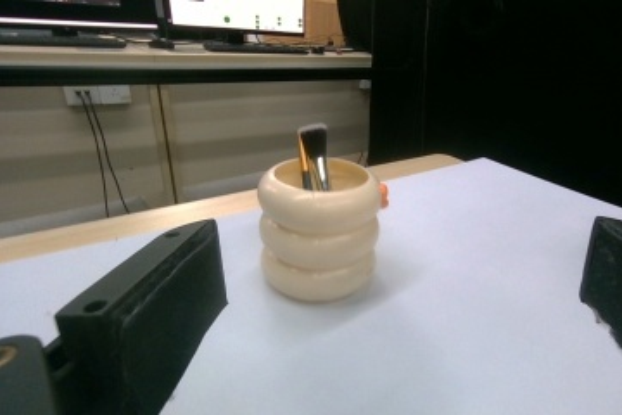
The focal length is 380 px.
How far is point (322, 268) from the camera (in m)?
0.295
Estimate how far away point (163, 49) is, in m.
1.377
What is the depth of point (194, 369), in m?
0.246
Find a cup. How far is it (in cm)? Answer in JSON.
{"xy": [320, 225], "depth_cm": 27.6}
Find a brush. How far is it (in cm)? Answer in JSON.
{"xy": [311, 134], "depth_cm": 32.8}
